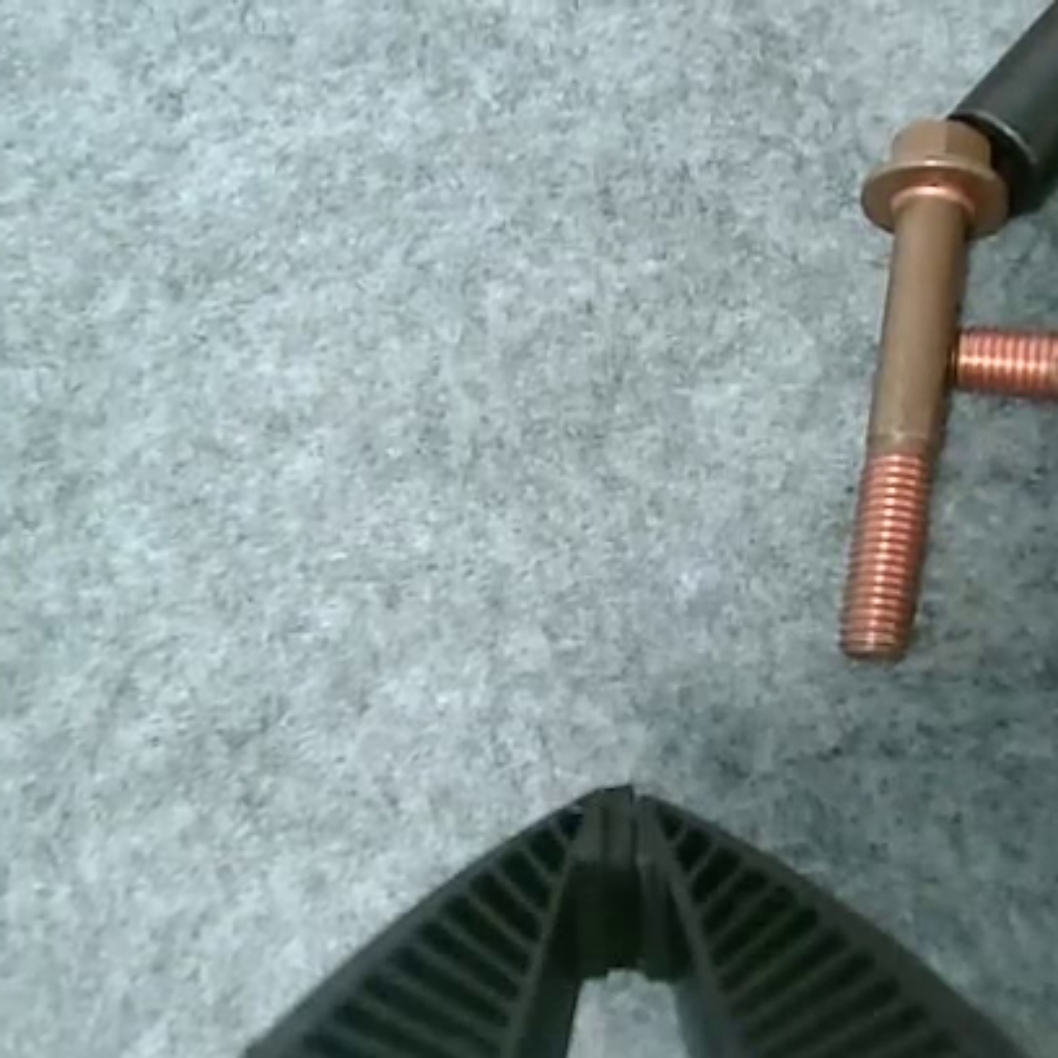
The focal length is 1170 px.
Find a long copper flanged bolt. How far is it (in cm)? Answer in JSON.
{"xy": [934, 193], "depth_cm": 16.2}
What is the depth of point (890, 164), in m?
0.163
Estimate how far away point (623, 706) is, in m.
0.164
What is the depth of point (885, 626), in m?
0.154
